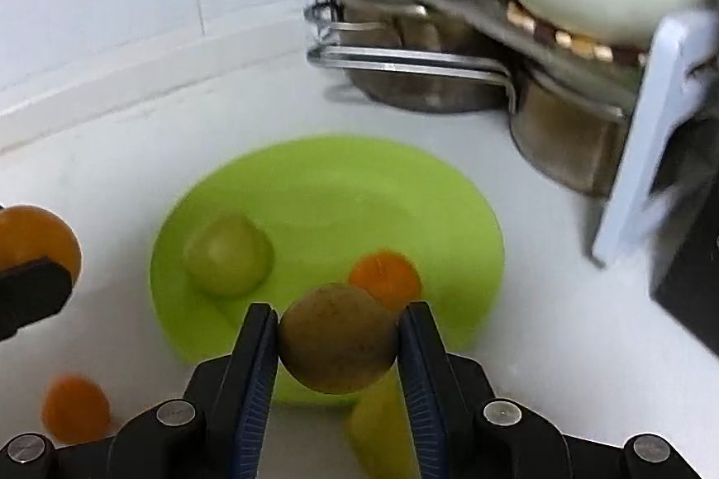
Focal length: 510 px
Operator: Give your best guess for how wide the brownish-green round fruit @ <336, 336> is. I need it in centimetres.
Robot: ~3 cm
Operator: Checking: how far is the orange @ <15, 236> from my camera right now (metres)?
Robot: ~0.14 m
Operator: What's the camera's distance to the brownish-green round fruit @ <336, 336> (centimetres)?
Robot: ~11 cm
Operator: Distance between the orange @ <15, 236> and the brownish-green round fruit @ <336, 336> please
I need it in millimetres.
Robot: ~107 mm
